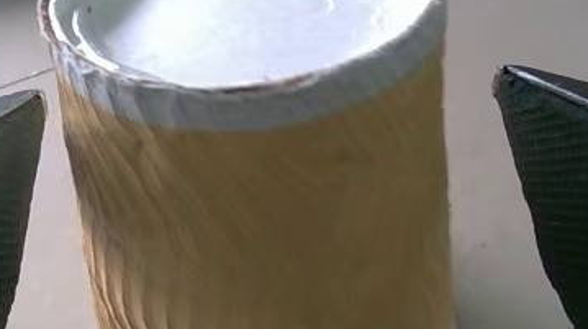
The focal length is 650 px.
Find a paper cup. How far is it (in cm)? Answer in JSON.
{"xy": [248, 48], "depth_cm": 7.8}
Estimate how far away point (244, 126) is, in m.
0.07
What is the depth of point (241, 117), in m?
0.07
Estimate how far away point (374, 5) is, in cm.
8.4
